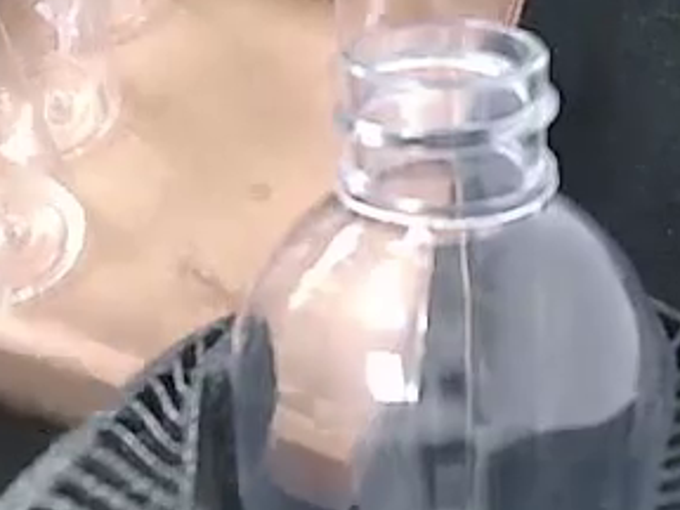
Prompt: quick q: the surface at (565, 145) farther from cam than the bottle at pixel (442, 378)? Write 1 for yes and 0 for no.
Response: 1

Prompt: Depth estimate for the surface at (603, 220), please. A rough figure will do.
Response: 273 millimeters

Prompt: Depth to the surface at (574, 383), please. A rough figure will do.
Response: 101 millimeters

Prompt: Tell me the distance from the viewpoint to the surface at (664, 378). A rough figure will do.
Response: 108 millimeters

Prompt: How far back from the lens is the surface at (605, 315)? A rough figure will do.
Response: 104 millimeters

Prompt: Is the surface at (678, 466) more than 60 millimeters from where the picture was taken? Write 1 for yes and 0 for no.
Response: 1

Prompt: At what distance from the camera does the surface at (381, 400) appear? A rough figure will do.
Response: 100 millimeters

